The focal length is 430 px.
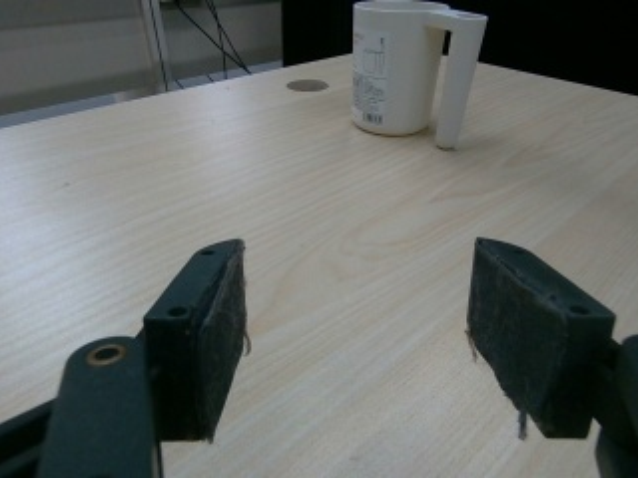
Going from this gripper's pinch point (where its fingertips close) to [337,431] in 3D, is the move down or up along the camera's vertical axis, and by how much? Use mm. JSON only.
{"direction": "down", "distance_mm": 61}

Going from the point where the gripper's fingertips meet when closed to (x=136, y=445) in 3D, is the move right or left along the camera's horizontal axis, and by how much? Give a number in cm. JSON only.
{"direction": "left", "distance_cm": 3.2}

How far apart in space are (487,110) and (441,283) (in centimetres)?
28.5

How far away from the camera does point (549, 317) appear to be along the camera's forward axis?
71mm

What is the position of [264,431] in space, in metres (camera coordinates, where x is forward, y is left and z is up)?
(0.154, 0.019, -0.069)

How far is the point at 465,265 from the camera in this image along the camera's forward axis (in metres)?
0.23

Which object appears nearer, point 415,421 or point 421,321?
point 415,421

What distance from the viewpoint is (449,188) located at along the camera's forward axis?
0.30 meters

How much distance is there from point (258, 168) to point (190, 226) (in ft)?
0.27

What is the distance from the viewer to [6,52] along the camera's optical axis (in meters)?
1.19

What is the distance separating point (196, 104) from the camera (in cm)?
44.0

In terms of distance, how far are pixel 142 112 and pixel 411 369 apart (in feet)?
1.20

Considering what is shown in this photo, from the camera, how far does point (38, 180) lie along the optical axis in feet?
1.00

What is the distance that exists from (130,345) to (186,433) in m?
0.02

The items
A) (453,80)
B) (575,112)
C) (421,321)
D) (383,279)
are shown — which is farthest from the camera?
(575,112)

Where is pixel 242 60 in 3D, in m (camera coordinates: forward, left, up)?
(1.615, 0.286, 0.665)

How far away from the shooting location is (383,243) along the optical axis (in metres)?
0.25

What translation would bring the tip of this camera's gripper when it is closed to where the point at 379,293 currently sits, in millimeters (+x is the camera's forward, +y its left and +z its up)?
(99, -19, -19)

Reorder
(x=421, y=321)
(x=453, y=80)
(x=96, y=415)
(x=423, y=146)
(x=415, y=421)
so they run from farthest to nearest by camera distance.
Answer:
(x=423, y=146), (x=453, y=80), (x=421, y=321), (x=415, y=421), (x=96, y=415)

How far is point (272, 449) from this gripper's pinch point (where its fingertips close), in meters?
0.08

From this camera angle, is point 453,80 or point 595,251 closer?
point 595,251

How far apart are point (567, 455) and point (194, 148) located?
1.030ft

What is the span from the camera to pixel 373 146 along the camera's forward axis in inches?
14.09

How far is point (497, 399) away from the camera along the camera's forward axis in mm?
165

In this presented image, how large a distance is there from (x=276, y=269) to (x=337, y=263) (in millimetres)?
33

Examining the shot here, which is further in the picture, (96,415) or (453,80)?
(453,80)

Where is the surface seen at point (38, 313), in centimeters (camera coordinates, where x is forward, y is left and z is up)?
(19.9, 12.9, -3.4)
